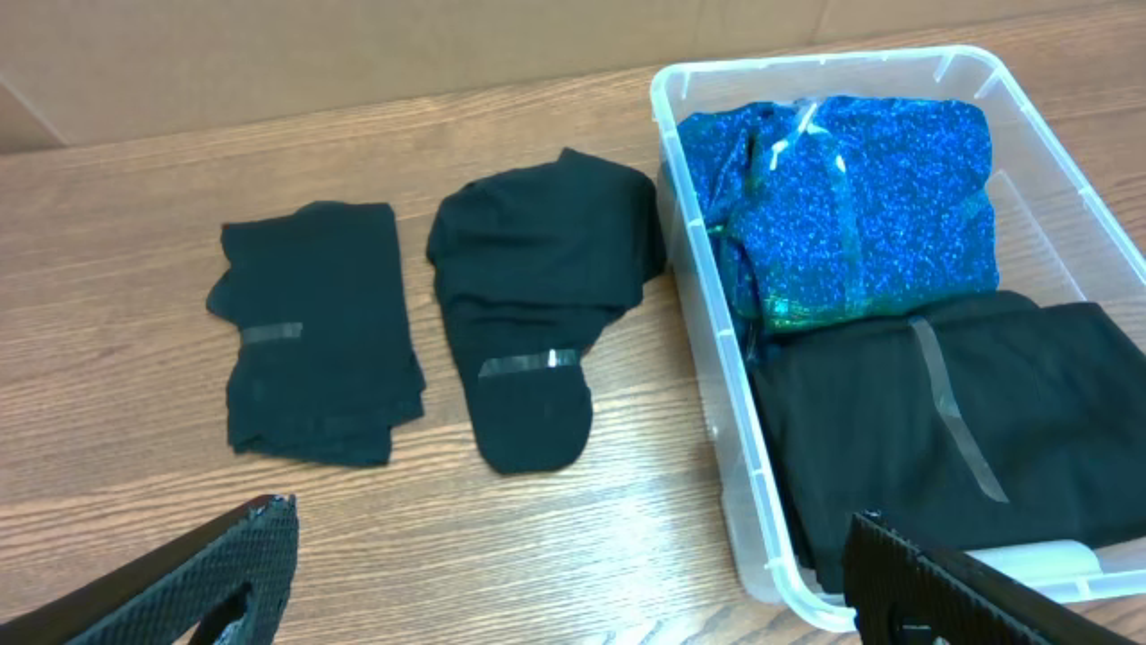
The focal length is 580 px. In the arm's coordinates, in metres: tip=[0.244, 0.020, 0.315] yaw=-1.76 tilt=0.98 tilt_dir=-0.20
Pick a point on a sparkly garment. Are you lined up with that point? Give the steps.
Sparkly garment: pixel (849, 214)
Going straight down, the gripper lands at: (569, 626)
Offset right in the picture ≈ 0.182 m
Offset up in the picture ≈ 0.235 m
Picture right, in the arm's axes = (cos(yaw), sin(yaw)) = (cos(-1.76), sin(-1.76)) = (-0.188, -0.982)
Picture up, in the arm's axes = (-sin(yaw), cos(yaw)) = (0.982, -0.188)
Move = offset right * picture right + offset up * picture up = 0.182 * (-0.188, -0.982) + 0.235 * (0.982, -0.188) = (0.197, -0.223) m
Target = tip + move = (0.244, 0.020) + (0.197, -0.223) = (0.441, -0.203) m
Length of the move = sqrt(0.197^2 + (-0.223)^2) = 0.298 m
Lined up (within 0.02 m)? 0.298 >= 0.02, so no
